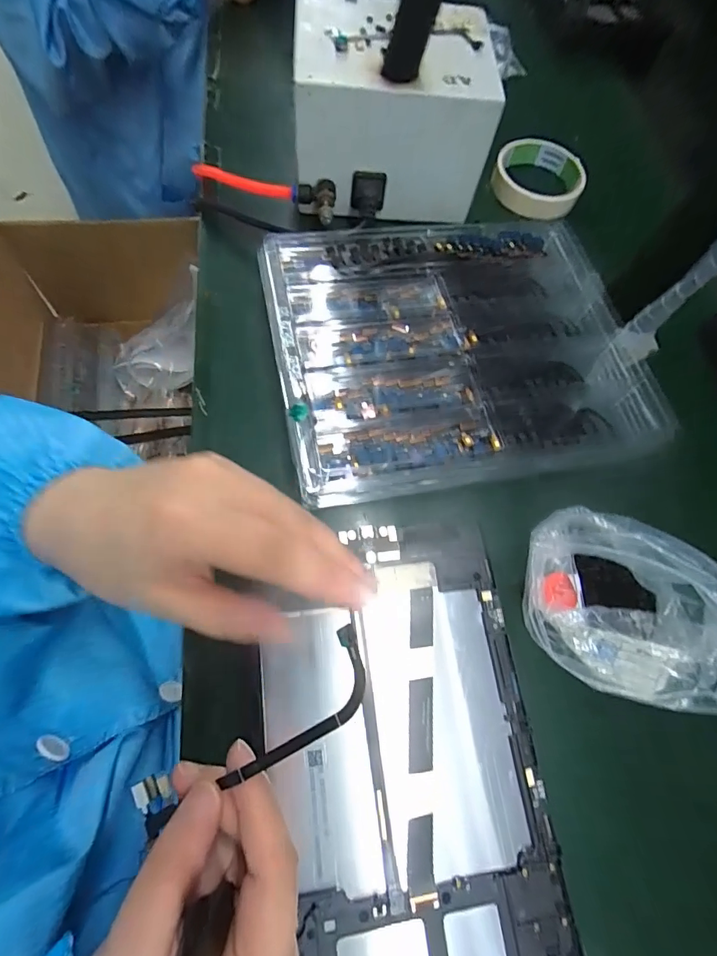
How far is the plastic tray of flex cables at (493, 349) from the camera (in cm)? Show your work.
Opposite edges: (281, 392), (663, 394)
Physical span ~ 29.7 cm
Apparent span = sqrt((663 - 281)**2 + (394 - 392)**2) = 382 px
Focal length ~ 440 px
Distance = focal length * physical span / apparent span = 440 * 29.7 / 382 = 34.2 cm
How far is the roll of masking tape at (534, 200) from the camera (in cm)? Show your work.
Opposite edges: (490, 179), (587, 179)
Physical span ~ 9.7 cm
Apparent span = 587 - 490 = 97 px
Distance = focal length * physical span / apparent span = 440 * 9.7 / 97 = 44.0 cm
